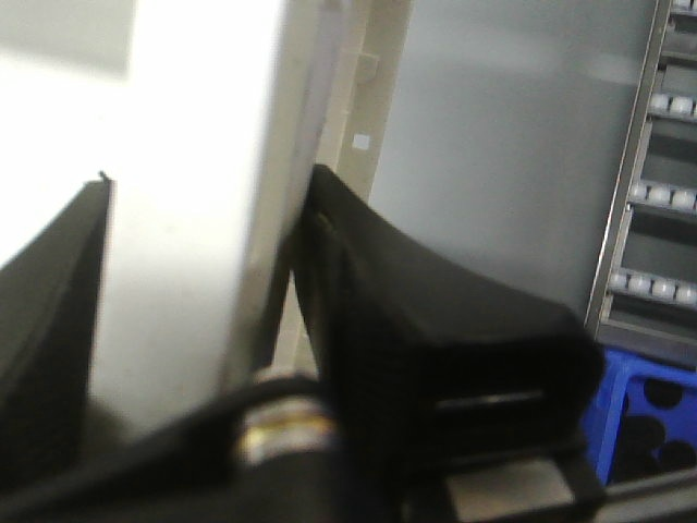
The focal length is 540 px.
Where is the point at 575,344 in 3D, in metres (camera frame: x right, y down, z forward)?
(0.025, 0.011, 0.059)

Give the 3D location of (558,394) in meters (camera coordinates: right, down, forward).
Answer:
(0.025, 0.017, 0.062)

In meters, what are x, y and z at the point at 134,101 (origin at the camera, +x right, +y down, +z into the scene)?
(-0.031, -0.021, 0.078)

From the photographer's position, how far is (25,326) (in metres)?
0.070

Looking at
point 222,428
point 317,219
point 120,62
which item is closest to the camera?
point 222,428

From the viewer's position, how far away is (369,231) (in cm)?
9.3

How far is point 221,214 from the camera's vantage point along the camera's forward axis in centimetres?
7.8

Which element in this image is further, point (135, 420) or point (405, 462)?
point (135, 420)

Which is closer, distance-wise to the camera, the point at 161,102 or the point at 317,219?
the point at 161,102

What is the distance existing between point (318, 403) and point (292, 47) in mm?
50

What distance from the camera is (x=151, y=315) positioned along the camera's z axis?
0.080 metres

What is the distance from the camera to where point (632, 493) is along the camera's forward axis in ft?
0.216

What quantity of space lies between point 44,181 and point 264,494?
0.712 feet

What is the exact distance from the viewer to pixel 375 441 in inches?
2.75

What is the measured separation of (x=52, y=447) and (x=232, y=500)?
0.041 m

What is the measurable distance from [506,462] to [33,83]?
0.235 metres

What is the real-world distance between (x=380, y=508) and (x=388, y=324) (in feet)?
0.065

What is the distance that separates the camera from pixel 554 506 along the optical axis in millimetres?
60

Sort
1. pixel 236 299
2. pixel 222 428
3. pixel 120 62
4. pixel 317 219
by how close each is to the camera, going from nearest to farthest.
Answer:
pixel 222 428 → pixel 236 299 → pixel 317 219 → pixel 120 62

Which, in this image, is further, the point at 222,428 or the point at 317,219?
the point at 317,219

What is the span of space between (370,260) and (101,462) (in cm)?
4.3

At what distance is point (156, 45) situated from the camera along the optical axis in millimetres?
75

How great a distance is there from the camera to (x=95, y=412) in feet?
0.281
